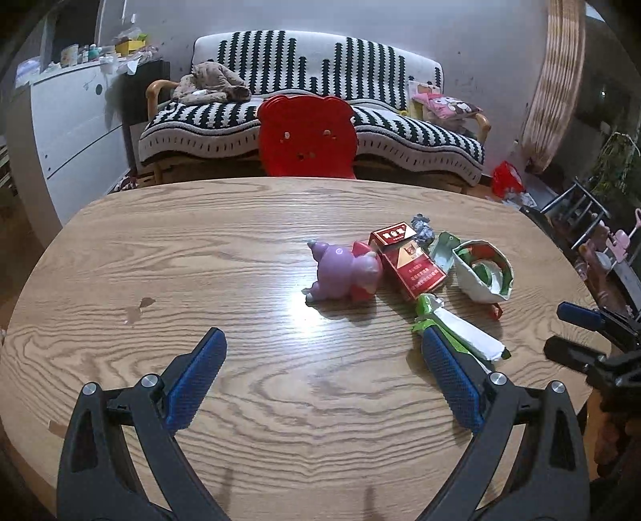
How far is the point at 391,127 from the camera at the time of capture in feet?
2.944

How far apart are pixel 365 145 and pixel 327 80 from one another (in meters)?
0.616

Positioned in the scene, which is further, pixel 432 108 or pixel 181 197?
pixel 432 108

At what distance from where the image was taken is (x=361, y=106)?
116.6 cm

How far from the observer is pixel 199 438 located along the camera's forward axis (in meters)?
0.137

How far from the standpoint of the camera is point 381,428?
16.3 centimetres

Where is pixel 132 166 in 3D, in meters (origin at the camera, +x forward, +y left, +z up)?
(1.213, 1.277, 0.633)

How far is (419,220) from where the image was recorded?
33.6 centimetres

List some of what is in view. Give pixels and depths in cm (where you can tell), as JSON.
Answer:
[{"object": "purple pig toy", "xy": [341, 275], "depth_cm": 23.4}, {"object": "striped sofa", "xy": [320, 67], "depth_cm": 109.7}, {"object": "white cabinet", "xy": [72, 112]}, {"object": "red cigarette box", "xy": [407, 261], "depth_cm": 26.2}, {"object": "wooden table", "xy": [200, 261], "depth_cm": 26.9}]

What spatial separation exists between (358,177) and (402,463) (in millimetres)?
1031

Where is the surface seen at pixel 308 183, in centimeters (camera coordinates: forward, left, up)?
(43.6, 2.4, 14.1)

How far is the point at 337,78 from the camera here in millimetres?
1137

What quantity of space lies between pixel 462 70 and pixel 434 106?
2.481 feet

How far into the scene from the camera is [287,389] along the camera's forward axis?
0.597ft

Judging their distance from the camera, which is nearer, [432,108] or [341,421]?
[341,421]

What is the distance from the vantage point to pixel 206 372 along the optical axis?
0.281 feet

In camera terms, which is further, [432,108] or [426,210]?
[432,108]

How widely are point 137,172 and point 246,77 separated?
37.69 inches
